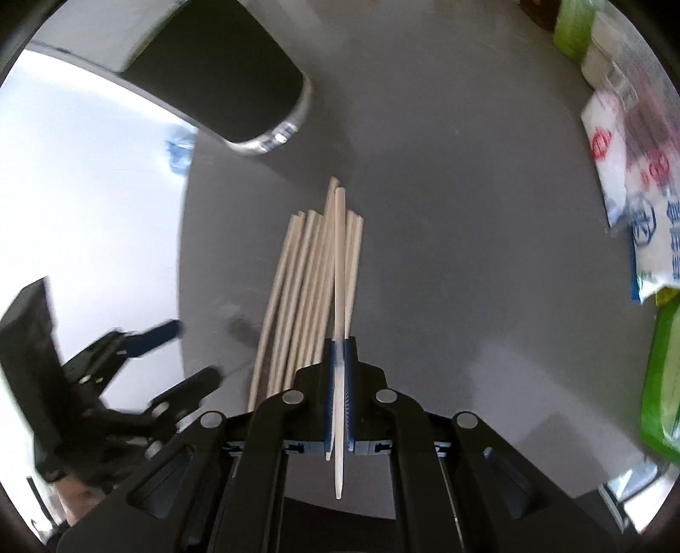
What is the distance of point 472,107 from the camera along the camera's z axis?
15.3 centimetres

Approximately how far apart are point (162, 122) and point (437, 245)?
1.745m

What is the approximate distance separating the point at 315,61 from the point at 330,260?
0.234 metres

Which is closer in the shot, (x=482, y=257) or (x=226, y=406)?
(x=482, y=257)

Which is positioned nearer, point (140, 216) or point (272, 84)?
point (272, 84)

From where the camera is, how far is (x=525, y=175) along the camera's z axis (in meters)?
0.139

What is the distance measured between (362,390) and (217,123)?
0.240 meters

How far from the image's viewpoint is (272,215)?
0.710 ft

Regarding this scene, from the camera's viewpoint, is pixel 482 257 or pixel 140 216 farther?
pixel 140 216

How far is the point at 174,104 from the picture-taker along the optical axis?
146mm

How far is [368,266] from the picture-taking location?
18.1 centimetres

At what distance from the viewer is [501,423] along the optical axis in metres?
0.136

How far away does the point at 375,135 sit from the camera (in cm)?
18.4

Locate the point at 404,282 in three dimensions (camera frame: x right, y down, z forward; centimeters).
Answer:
(4.5, 0.0, 17.1)

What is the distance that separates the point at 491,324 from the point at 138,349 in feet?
0.887

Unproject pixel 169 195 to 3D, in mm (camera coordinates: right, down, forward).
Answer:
(-983, -513, 1243)

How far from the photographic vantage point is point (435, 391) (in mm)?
158

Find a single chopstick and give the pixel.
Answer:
(338, 272)
